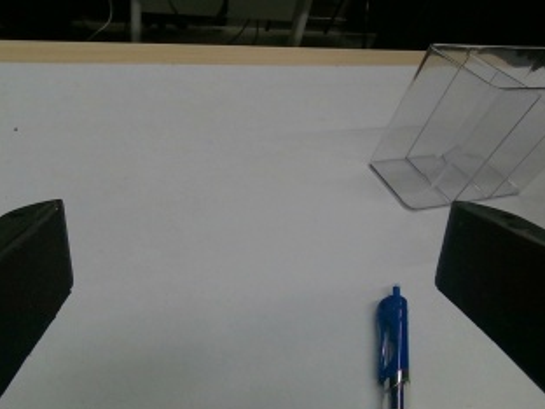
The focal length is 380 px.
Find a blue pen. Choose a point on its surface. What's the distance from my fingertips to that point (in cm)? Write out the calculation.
Where the fingertips would meet: at (263, 231), depth ~ 11.2 cm
Blue pen: at (392, 306), depth ~ 20.5 cm
Ahead = object depth - fingertip depth = 20.5 - 11.2 = 9.3 cm
Right of the fingertips ~ 7.9 cm
Down from the fingertips ~ 4.6 cm
Total distance = sqrt(ahead**2 + right**2 + down**2) = sqrt(9.3**2 + 7.9**2 + 4.6**2) = 13.0 cm
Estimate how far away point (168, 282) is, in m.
0.203
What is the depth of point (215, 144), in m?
0.300
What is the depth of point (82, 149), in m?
0.268
